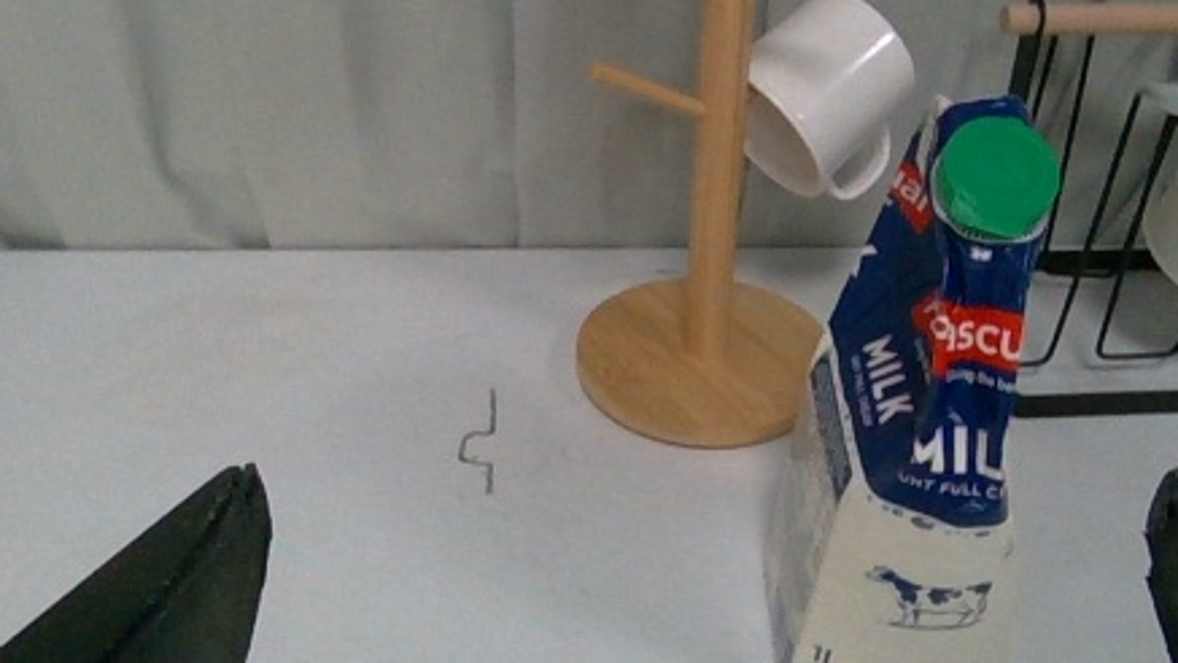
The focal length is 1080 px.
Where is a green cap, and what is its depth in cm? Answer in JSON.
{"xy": [996, 181], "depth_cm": 27.0}
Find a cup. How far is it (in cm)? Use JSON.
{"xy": [834, 71], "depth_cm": 45.0}
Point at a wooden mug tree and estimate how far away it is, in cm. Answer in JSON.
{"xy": [694, 362], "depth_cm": 51.2}
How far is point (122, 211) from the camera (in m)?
0.599
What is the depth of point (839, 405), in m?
0.341
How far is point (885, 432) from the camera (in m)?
0.312
